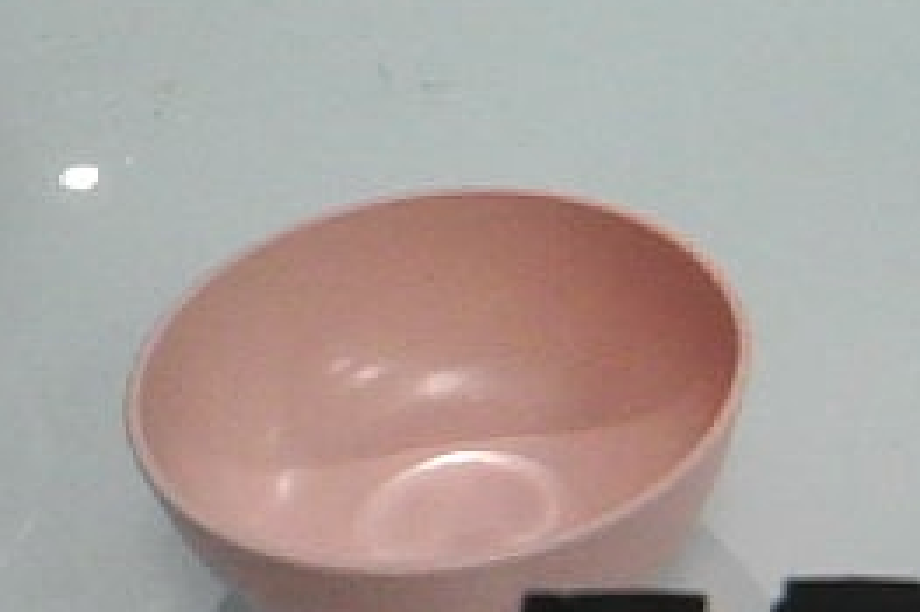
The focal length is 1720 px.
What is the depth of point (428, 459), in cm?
42.7
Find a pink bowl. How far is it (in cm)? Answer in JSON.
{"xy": [439, 407], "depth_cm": 43.6}
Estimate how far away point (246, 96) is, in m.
0.597
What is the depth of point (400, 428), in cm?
43.1
